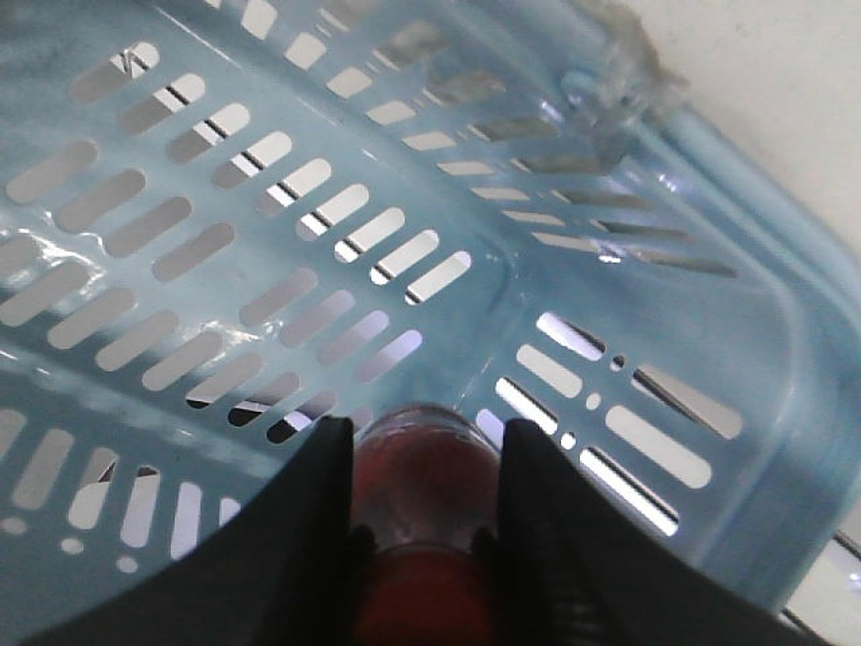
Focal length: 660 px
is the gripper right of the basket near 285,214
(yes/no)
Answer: yes
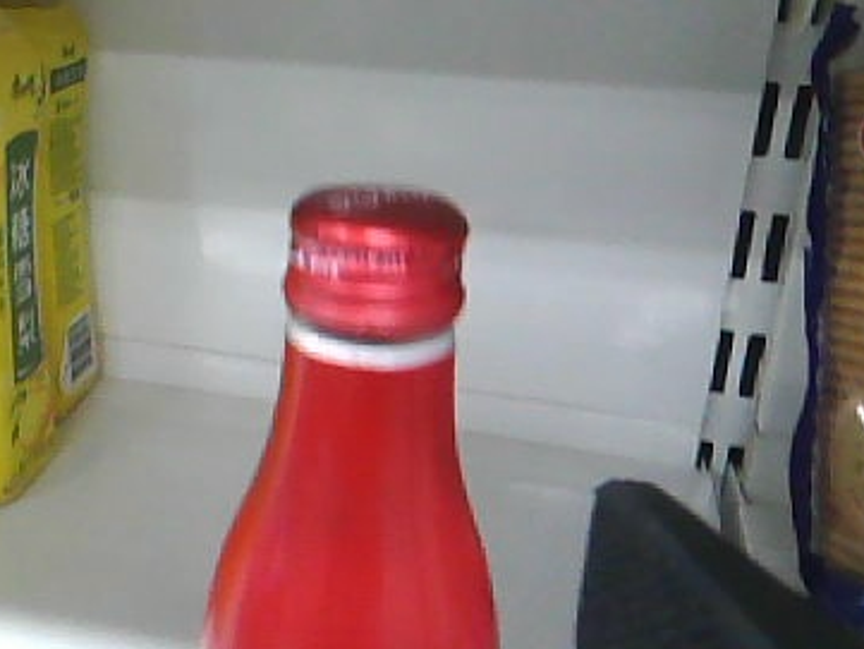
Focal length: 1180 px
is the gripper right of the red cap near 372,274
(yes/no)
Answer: no
